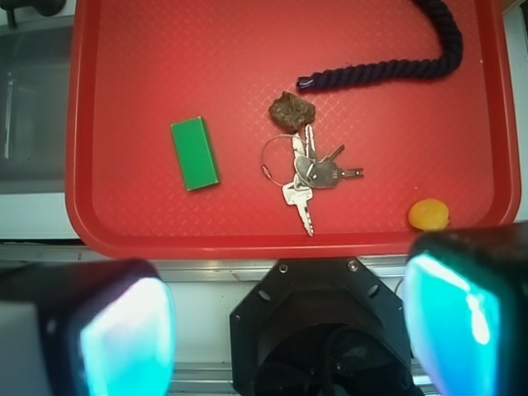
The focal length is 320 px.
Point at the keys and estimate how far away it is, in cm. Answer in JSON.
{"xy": [311, 174], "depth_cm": 30.0}
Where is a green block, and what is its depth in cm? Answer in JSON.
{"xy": [194, 153], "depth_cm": 29.7}
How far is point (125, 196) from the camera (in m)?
0.300
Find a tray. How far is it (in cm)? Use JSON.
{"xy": [142, 35], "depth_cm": 31.3}
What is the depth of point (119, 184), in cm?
30.1
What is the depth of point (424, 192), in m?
0.305
